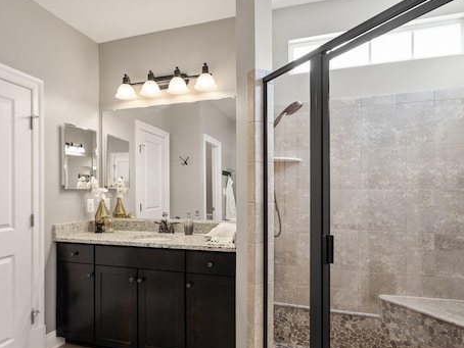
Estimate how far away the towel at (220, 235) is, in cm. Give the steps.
Edge pixels: (205, 234), (236, 234)
True size ≈ 22.7 cm
Apparent size = 236 - 205 = 31 px
Focal length ≈ 320 px
Distance = focal length × true size / apparent size = 320 × 22.7 / 31 = 234.3 cm
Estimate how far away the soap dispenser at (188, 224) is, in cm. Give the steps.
Edge pixels: (188, 211), (188, 235)
True size ≈ 20.5 cm
Apparent size = 235 - 211 = 24 px
Distance = focal length × true size / apparent size = 320 × 20.5 / 24 = 273.3 cm
